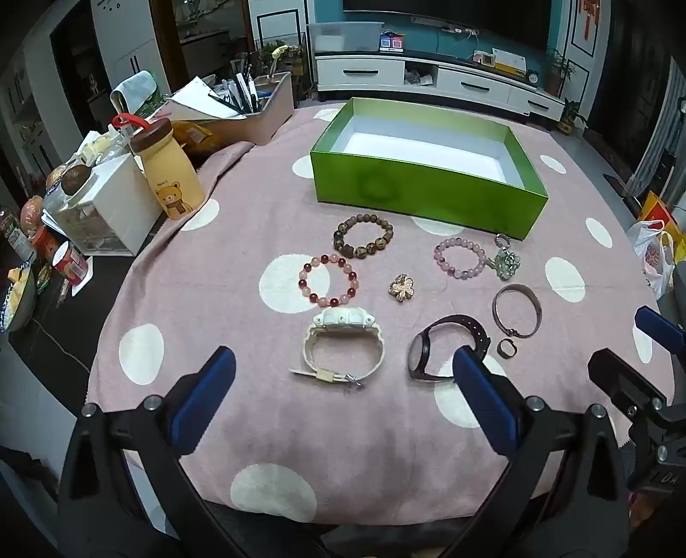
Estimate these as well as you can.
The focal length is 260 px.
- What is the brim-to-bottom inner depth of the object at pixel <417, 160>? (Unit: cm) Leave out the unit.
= 7.1
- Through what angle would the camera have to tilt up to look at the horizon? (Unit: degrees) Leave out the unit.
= 57
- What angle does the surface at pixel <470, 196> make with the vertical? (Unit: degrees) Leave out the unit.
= 1
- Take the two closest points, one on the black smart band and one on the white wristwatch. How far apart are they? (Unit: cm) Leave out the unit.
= 2.1
